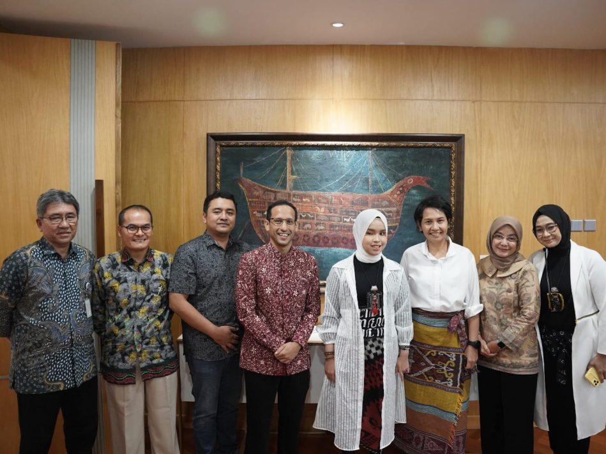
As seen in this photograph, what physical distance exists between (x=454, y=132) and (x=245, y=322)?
2197 millimetres

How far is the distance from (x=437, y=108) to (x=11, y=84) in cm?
294

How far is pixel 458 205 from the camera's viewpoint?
3.30 meters

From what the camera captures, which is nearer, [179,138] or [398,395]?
[398,395]

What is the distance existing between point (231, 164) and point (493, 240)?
1912mm

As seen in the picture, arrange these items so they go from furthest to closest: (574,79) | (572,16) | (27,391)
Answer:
(574,79) > (572,16) > (27,391)

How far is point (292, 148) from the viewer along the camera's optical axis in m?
3.32

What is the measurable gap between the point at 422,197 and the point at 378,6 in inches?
54.4

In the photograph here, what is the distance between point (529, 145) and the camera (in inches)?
132

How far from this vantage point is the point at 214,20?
2876 millimetres

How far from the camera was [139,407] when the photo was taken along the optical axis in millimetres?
2363

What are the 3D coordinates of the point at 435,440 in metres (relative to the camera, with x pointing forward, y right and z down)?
(2.43, 0.75, 1.20)

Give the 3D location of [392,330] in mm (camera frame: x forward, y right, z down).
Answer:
(2338, 482, 558)

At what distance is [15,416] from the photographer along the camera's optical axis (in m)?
2.83

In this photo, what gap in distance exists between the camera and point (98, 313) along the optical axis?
2332 millimetres

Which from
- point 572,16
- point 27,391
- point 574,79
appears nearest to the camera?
point 27,391

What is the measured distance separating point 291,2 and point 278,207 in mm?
1301

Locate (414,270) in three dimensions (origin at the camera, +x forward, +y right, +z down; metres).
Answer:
(2.51, 0.65, 0.25)

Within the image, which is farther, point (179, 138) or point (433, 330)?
point (179, 138)

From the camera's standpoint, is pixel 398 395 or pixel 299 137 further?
pixel 299 137

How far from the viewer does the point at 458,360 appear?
2.41 metres

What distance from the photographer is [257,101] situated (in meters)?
3.34

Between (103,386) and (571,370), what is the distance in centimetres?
283
